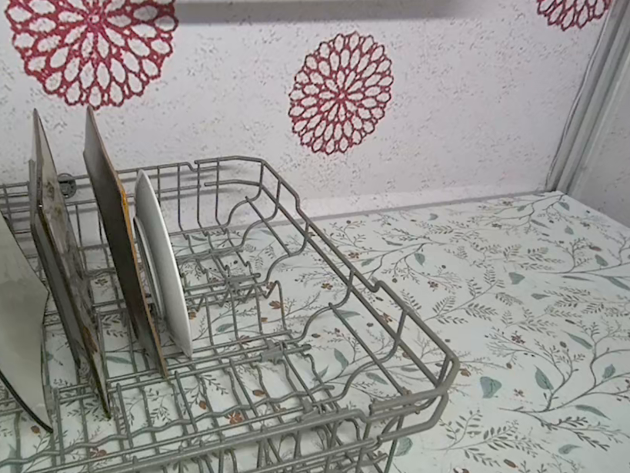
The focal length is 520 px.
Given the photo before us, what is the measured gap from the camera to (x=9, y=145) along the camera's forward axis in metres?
0.609

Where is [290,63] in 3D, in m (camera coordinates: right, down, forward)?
(-0.043, -0.230, 0.752)

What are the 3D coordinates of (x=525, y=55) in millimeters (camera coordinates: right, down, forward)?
(319, -270, 935)

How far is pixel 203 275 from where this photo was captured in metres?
0.657

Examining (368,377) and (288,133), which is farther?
(288,133)

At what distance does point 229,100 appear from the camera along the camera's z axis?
732 mm

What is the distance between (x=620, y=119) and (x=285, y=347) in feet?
2.433

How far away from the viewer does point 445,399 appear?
0.523 metres

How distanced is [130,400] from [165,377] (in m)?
0.042

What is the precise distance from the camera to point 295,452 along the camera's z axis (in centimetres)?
44.3

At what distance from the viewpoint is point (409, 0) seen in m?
0.796

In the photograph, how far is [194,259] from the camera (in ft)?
2.217

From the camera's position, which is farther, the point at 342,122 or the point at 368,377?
the point at 342,122

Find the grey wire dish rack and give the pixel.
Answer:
(418, 349)

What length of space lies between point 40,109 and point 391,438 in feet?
1.778

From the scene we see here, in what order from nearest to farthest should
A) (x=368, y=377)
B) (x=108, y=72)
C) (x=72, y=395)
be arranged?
(x=72, y=395)
(x=368, y=377)
(x=108, y=72)

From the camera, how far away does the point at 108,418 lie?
0.424 m

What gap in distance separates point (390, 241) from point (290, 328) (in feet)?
0.861
